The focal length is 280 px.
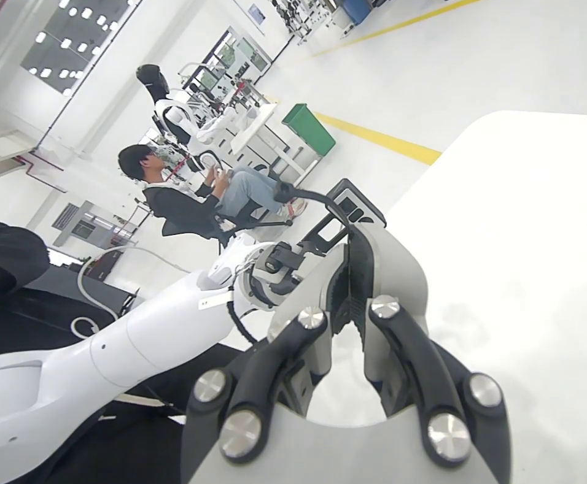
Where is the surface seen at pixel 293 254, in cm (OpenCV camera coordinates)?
(0.3, 0.9, 21.3)

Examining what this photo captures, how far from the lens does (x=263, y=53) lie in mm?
6008

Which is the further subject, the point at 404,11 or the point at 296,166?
the point at 404,11

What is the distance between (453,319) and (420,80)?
2.360 m

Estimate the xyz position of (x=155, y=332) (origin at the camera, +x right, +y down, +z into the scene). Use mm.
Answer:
(-146, 100, 341)

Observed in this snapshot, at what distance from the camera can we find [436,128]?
1.570 m

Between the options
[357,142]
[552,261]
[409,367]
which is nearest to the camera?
[409,367]

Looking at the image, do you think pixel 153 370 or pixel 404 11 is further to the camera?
pixel 404 11

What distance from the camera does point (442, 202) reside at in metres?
0.408

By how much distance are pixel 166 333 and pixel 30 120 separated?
25.161 feet

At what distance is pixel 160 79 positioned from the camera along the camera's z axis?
7.745 ft

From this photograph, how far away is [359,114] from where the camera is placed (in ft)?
8.349

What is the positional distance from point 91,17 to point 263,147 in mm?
4952

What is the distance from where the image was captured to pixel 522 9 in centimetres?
151.3

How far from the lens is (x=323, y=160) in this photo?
8.525 feet

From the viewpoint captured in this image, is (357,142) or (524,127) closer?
(524,127)

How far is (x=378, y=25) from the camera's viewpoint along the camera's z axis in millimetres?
3586

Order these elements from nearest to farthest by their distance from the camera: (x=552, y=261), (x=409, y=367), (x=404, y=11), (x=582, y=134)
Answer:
(x=409, y=367), (x=552, y=261), (x=582, y=134), (x=404, y=11)

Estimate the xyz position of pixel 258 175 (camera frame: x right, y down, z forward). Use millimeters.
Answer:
(-245, -535, 2279)

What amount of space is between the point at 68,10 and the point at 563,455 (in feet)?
25.646

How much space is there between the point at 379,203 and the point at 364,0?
173.29 inches

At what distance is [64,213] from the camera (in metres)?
5.823
